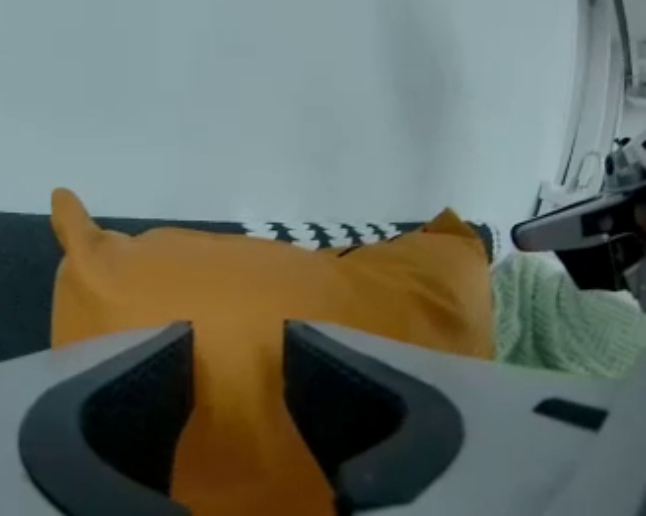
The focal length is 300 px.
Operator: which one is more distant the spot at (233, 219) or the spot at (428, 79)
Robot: the spot at (428, 79)
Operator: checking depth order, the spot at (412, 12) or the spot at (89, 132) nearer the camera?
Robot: the spot at (89, 132)
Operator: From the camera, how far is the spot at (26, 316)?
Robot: 21.3 centimeters
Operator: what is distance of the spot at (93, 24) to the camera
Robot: 18.5 centimeters
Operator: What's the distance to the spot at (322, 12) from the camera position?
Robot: 33.7 centimeters
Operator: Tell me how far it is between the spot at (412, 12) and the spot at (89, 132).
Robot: 56.5 centimeters
